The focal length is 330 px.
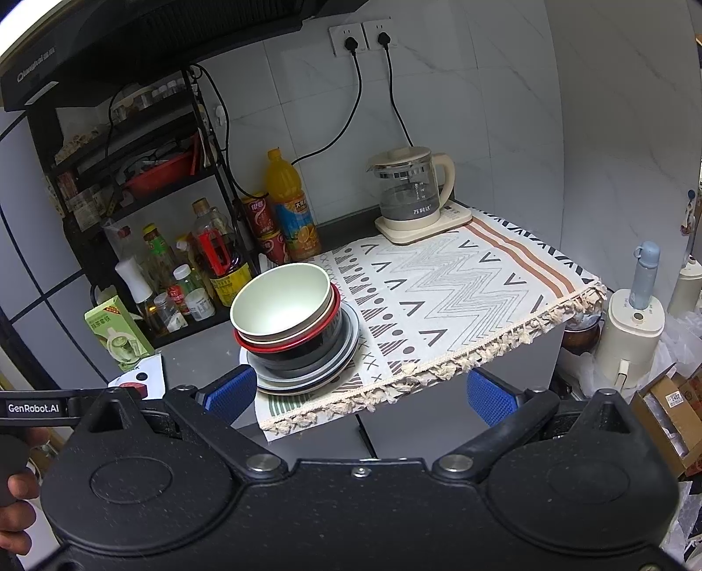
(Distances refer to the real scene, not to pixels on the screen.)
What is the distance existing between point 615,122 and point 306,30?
0.948 meters

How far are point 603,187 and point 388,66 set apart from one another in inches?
32.60

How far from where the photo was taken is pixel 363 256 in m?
0.743

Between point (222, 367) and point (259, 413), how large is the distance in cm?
15.7

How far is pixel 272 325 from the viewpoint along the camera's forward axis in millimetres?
494

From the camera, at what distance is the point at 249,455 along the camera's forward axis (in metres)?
0.058

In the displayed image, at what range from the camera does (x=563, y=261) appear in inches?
21.86

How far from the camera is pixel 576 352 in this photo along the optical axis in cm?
86.0

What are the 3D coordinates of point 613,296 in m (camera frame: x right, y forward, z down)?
(0.757, 0.765, 0.020)

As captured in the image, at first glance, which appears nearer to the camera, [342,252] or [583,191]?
[342,252]

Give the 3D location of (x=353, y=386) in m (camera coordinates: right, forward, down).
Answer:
(-0.009, 0.446, 0.135)

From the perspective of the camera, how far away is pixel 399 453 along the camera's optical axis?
61.8cm

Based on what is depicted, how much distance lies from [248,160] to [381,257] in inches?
15.50

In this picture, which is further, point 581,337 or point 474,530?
point 581,337

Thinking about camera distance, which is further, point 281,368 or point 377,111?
point 377,111

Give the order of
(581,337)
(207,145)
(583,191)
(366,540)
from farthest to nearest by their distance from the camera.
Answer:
(583,191), (581,337), (207,145), (366,540)

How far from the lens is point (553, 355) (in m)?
0.635

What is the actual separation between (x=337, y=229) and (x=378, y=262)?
0.200 metres

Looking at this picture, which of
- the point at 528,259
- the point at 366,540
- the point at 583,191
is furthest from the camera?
the point at 583,191

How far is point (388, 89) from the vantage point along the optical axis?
0.719 m

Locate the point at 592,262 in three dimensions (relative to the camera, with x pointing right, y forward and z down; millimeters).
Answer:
(918, 1053, -106)

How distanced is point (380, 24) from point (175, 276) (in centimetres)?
76.6

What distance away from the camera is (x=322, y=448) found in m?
0.525
